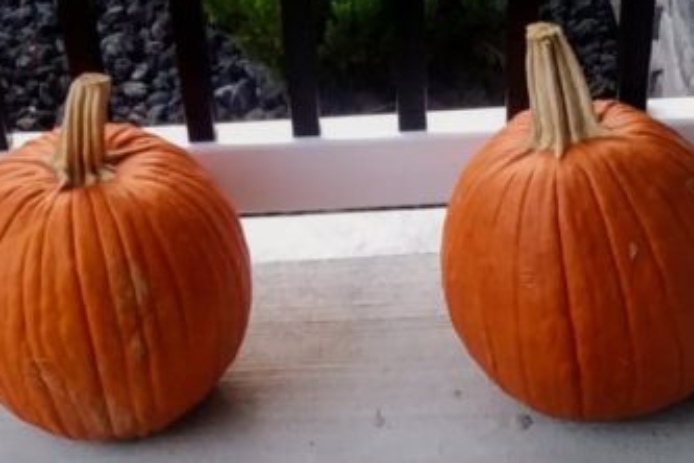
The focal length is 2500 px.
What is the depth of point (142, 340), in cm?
220.0
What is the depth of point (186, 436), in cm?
229.5
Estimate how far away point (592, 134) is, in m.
2.16
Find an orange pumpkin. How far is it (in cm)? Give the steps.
Position in the image: (590, 251)
Edge pixels: (532, 26), (642, 413)
Apparent size = √((642 − 532)² + (413 − 26)²) = 402 px
Real size ≈ 35.0 cm
Depth = focal length × real size / apparent size = 2500 × 35.0 / 402 = 217.7 cm
